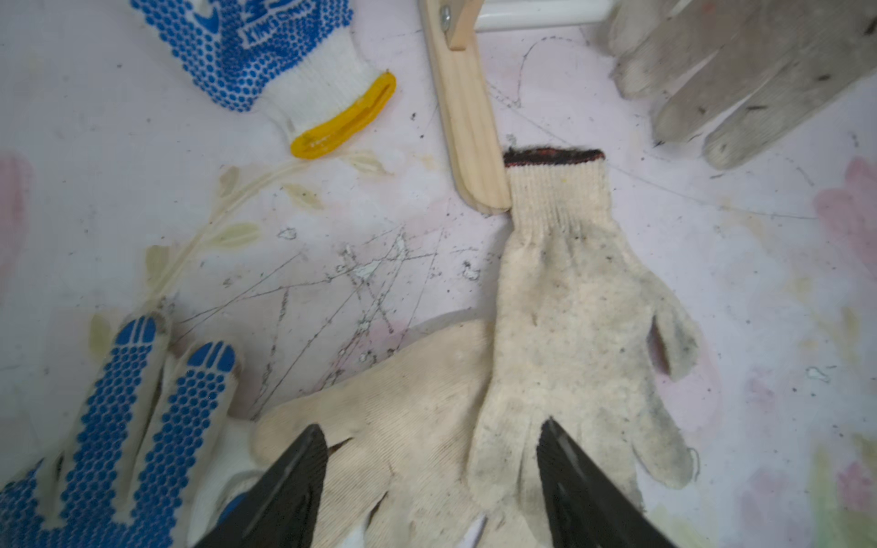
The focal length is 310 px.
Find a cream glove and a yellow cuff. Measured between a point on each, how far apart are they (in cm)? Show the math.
Cream glove: pixel (583, 303), depth: about 18.0 cm
Yellow cuff: pixel (324, 138), depth: about 18.1 cm
Offset across the image: about 17.7 cm
Depth offset = 18.1 - 18.0 = 0.1 cm
Straight-line distance = sqrt(offset across the image^2 + depth offset^2) = sqrt(17.7^2 + 0.1^2) = 17.7 cm
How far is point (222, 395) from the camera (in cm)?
15.0
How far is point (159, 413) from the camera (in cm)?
14.1
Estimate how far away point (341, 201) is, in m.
0.188
